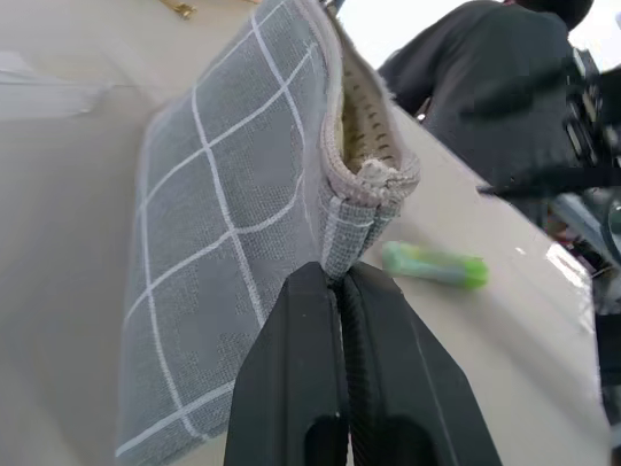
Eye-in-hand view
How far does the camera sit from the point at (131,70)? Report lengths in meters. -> 0.310 m.
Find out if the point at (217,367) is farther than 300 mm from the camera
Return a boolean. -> False
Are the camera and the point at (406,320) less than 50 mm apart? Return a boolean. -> False
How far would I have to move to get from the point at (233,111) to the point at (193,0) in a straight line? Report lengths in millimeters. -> I'd say 386 mm.
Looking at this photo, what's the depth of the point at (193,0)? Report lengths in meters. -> Its depth is about 0.497 m.
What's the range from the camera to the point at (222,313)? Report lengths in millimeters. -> Maybe 135 mm.
